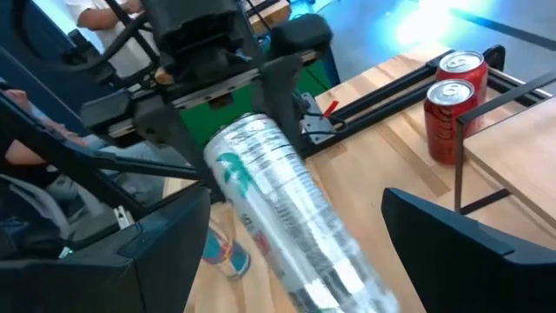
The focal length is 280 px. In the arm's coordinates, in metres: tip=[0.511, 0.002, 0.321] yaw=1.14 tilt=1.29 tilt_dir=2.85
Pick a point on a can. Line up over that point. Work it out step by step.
Can: at (325, 272)
Going straight down, the gripper lands at: (358, 290)
Gap right in the picture ≈ -0.014 m
Gap up in the picture ≈ 0.008 m
Picture right, in the arm's axes = (cos(yaw), sin(yaw)) = (cos(1.14), sin(1.14)) = (0.418, 0.909)
Picture up, in the arm's axes = (-sin(yaw), cos(yaw)) = (-0.909, 0.418)
Move = gap right × picture right + gap up × picture up = -0.014 × (0.418, 0.909) + 0.008 × (-0.909, 0.418) = (-0.013, -0.009) m
New position = tip + move = (0.511, 0.002) + (-0.013, -0.009) = (0.498, -0.007) m
Distance to move = √((-0.013)² + (-0.009)²) = 0.016 m
Lined up before moving (within 0.02 m)? 0.016 < 0.02, so yes
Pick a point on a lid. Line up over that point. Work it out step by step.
Lid: at (462, 61)
Going straight down, the gripper lands at: (358, 290)
Gap right in the picture ≈ 0.208 m
Gap up in the picture ≈ 0.333 m
Picture right, in the arm's axes = (cos(yaw), sin(yaw)) = (cos(1.14), sin(1.14)) = (0.418, 0.909)
Picture up, in the arm's axes = (-sin(yaw), cos(yaw)) = (-0.909, 0.418)
Move = gap right × picture right + gap up × picture up = 0.208 × (0.418, 0.909) + 0.333 × (-0.909, 0.418) = (-0.216, 0.328) m
New position = tip + move = (0.511, 0.002) + (-0.216, 0.328) = (0.295, 0.330) m
Distance to move = √((-0.216)² + 0.328²) = 0.393 m
Lined up before moving (within 0.02 m)? 0.393 ≥ 0.02, so no
